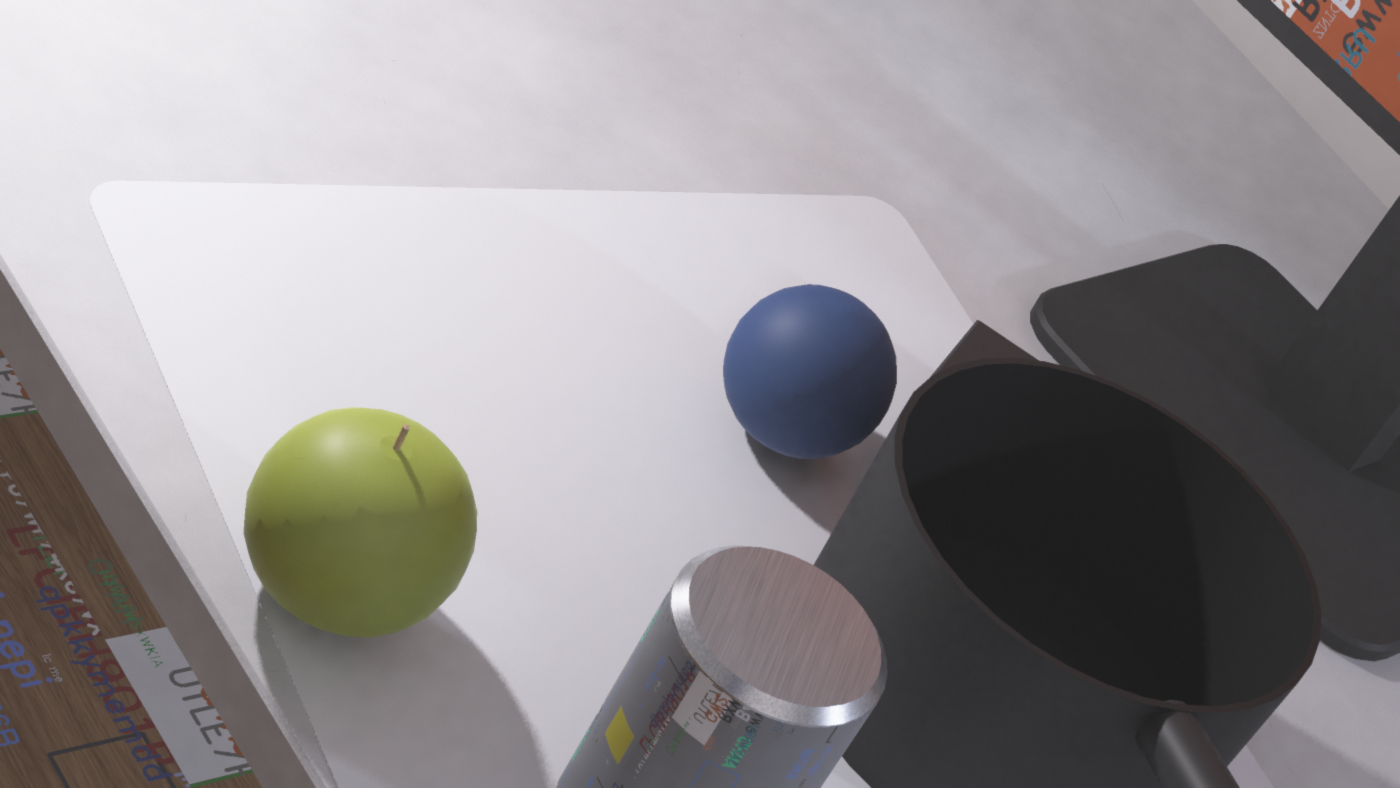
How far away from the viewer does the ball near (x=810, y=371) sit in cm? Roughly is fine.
115 cm
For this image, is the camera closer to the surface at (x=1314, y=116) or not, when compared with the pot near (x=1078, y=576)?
no
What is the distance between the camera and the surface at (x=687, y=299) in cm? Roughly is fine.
124 cm
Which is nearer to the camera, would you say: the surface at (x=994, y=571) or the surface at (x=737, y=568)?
the surface at (x=737, y=568)
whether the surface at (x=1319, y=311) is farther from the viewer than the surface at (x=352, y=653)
yes
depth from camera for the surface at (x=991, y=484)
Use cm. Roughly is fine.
118 cm
